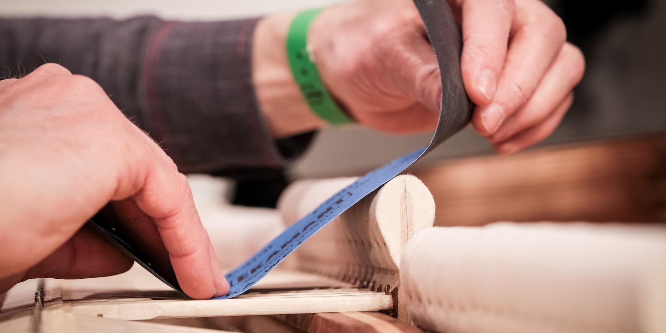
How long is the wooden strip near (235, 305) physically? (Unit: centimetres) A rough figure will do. I'd put the wooden strip near (235, 305) at 11 centimetres.
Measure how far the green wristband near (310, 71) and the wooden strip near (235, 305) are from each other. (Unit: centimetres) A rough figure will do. Estimated: 24 centimetres.
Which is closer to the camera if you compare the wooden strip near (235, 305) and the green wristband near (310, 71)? The closer one is the wooden strip.
